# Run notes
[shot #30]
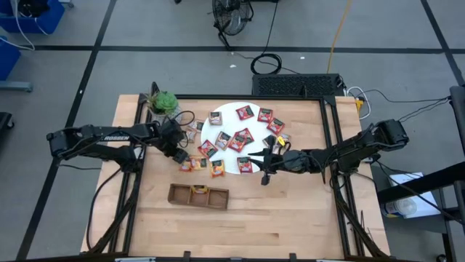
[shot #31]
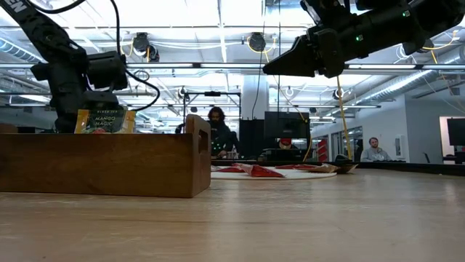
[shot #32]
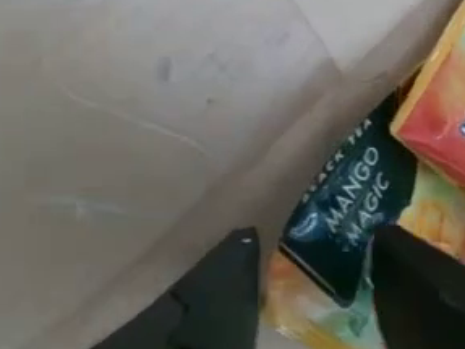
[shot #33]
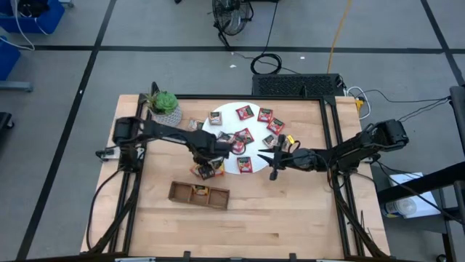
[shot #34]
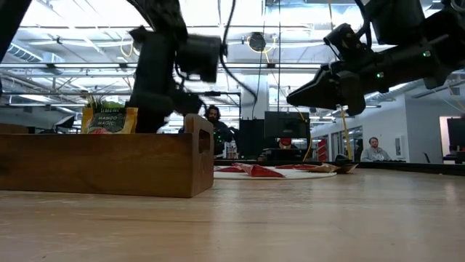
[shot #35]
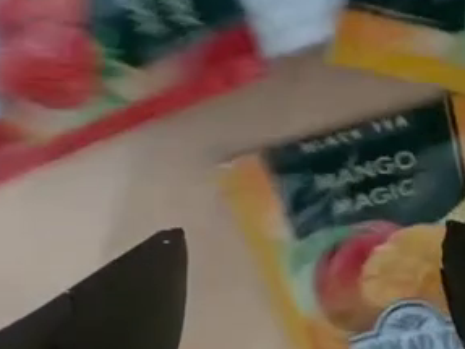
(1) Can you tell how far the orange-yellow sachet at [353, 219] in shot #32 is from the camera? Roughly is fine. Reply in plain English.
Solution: 10 cm, roughly.
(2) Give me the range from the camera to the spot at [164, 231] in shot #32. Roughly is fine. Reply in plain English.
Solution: The camera is 10 cm from the spot at [164, 231] in shot #32.
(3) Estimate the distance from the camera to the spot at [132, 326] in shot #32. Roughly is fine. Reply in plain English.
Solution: Roughly 7 cm from the viewpoint.
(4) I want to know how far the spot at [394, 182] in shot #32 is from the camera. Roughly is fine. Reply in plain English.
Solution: It's 11 cm away.
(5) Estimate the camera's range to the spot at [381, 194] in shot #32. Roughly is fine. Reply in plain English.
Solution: Somewhere near 11 cm.
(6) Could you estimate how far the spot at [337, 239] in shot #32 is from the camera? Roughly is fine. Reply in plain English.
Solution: I'd estimate 10 cm.
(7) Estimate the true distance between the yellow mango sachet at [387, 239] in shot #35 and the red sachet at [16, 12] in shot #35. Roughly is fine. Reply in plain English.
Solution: Somewhere around 9 cm.
